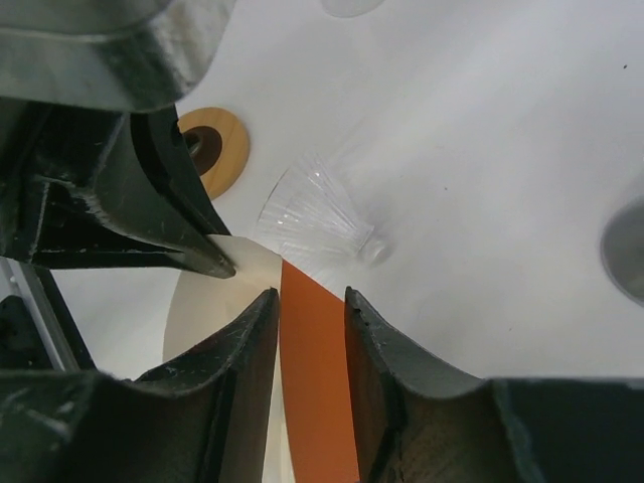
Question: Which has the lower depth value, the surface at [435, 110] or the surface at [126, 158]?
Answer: Between the surface at [435, 110] and the surface at [126, 158], the one that comes first in depth is the surface at [126, 158].

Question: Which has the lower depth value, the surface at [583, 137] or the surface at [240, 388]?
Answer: Between the surface at [583, 137] and the surface at [240, 388], the one that comes first in depth is the surface at [240, 388].

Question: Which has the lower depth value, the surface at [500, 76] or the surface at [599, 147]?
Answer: Between the surface at [500, 76] and the surface at [599, 147], the one that comes first in depth is the surface at [599, 147].

